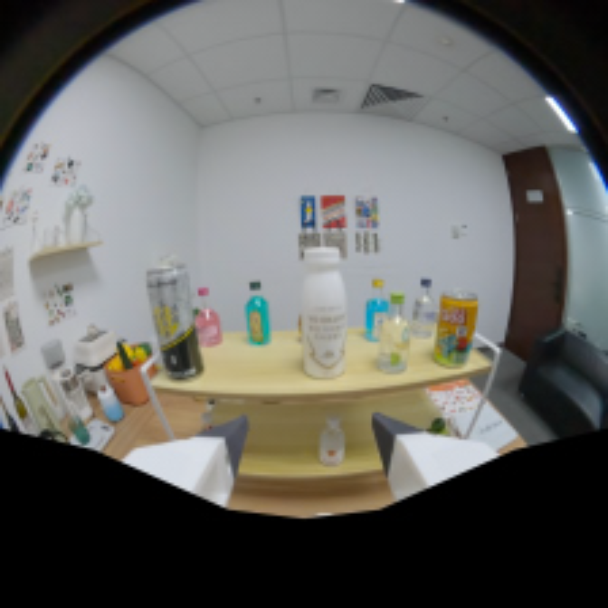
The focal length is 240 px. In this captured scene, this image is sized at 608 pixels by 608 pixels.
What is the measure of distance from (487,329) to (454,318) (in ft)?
9.34

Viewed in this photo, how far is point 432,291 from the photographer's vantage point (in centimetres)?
210.5

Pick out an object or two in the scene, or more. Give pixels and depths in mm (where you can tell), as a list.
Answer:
- white bottle (321, 313): 251 mm
- orange pot (128, 381): 599 mm
- tall dark can (172, 321): 244 mm
- dark seat (563, 384)
- pink bottle (207, 321): 367 mm
- dark door (544, 245)

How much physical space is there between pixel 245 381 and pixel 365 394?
142 mm

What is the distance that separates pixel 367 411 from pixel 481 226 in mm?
2564

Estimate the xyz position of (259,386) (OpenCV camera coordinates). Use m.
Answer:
(-0.052, 0.094, 0.261)

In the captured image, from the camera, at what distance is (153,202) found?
4.025 feet

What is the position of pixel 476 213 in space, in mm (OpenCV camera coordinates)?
(1844, -994, 1883)

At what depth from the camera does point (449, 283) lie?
208.2 centimetres

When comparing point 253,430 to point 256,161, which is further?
point 256,161

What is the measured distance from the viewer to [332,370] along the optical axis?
26.8cm

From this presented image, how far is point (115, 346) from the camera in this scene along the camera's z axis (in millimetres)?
707

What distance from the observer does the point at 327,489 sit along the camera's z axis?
0.39 metres

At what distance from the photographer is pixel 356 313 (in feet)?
7.09

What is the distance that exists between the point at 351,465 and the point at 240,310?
77.97 inches

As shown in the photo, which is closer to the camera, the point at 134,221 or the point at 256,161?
the point at 134,221

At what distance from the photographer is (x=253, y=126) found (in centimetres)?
171.8
